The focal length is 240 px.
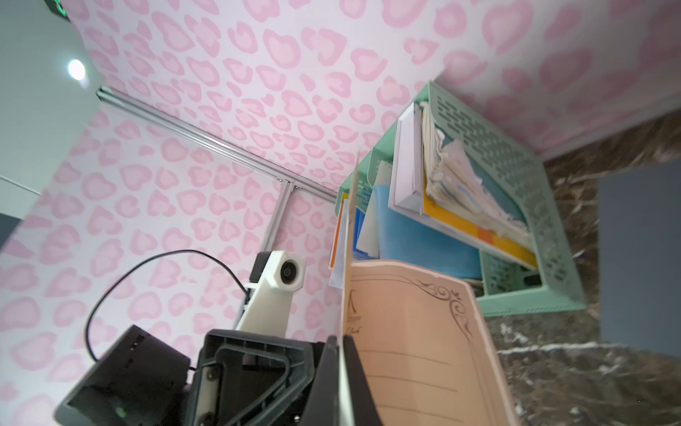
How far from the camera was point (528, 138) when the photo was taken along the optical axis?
45.6 cm

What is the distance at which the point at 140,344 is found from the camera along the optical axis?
179 millimetres

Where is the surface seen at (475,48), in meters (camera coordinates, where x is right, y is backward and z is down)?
(0.203, -0.352, -0.229)

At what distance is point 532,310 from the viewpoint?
37.3cm

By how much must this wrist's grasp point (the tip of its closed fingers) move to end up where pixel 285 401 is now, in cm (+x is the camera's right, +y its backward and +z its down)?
(-2.8, -2.7, 3.9)

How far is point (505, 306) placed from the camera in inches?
14.89

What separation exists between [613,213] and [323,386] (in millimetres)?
475

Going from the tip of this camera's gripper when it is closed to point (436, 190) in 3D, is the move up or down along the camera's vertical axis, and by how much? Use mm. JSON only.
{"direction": "up", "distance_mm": 77}

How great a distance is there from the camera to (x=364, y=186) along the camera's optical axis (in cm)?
54.8

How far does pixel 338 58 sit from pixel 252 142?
40.4cm

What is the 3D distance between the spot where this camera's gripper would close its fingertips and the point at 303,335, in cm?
74.3

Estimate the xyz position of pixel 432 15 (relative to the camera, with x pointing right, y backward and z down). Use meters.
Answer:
(0.133, -0.333, -0.259)

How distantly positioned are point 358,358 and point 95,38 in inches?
32.21

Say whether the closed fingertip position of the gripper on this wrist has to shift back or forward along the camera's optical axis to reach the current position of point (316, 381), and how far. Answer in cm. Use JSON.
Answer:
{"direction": "back", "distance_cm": 2.4}

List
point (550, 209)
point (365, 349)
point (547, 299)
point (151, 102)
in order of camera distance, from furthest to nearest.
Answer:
point (151, 102) → point (550, 209) → point (547, 299) → point (365, 349)

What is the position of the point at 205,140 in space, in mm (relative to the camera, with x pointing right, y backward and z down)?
(-409, -737, -212)

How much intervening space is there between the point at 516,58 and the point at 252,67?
0.469 metres

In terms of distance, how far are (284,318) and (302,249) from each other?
629mm

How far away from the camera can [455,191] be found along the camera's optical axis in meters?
0.291

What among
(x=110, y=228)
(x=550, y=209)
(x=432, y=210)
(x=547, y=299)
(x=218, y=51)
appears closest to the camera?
(x=432, y=210)

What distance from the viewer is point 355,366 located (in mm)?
76

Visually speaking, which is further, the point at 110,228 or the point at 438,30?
the point at 110,228

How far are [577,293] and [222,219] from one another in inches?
31.56

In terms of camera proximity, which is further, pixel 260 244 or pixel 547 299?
pixel 260 244

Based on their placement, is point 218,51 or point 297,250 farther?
point 297,250

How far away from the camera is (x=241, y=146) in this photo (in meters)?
0.756

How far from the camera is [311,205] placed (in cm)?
85.5
